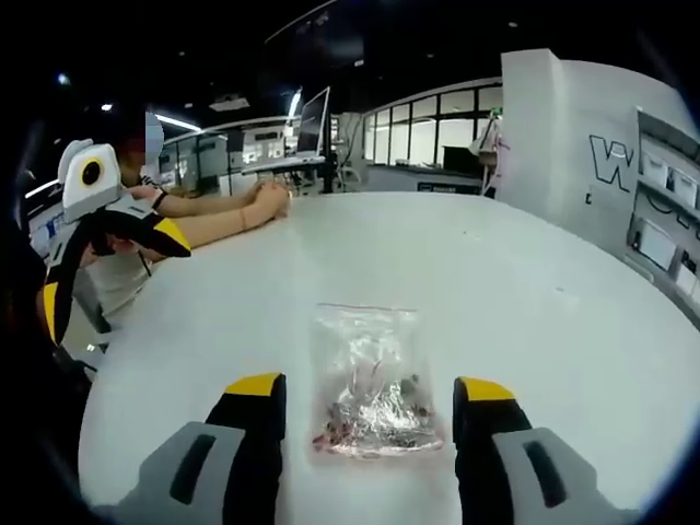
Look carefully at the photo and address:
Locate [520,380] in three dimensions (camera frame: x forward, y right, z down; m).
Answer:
(0.140, 0.126, 0.087)

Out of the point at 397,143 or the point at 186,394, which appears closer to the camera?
the point at 186,394

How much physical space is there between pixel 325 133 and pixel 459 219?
0.463 meters

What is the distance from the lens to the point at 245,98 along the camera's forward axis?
131.75 inches

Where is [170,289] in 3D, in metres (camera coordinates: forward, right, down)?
(0.233, -0.262, 0.023)

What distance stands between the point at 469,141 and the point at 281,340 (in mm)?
3906

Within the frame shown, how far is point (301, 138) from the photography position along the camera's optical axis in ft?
2.519

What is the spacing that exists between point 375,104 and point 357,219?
201.76 inches

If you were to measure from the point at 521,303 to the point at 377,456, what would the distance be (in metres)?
0.237

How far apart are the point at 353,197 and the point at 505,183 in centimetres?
217.8

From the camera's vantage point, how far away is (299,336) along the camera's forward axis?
18.7 centimetres

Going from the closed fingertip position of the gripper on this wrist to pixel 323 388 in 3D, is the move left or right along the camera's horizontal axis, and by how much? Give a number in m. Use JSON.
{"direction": "left", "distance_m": 0.039}

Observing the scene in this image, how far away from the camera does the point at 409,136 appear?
4124mm

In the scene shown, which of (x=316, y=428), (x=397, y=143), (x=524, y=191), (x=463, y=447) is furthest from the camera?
(x=397, y=143)

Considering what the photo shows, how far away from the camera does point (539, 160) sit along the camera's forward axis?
1.587 meters

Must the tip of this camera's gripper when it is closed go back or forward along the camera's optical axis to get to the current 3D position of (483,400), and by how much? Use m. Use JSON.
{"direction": "back", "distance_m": 0.053}

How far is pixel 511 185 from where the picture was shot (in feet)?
6.547

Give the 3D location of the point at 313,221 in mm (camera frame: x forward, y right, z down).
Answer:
(486, -108, -111)

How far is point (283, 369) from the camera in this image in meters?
0.155

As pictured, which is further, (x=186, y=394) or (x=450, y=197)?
(x=450, y=197)

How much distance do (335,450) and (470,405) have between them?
0.266ft

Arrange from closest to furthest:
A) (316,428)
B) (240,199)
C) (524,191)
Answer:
(316,428) < (240,199) < (524,191)

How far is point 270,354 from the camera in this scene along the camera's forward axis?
0.166m

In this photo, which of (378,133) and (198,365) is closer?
(198,365)

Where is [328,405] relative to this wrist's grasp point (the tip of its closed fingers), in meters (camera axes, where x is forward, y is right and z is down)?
(0.003, -0.034, 0.030)

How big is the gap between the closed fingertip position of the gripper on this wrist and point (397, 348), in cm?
5.5

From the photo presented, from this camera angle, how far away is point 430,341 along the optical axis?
0.612 feet
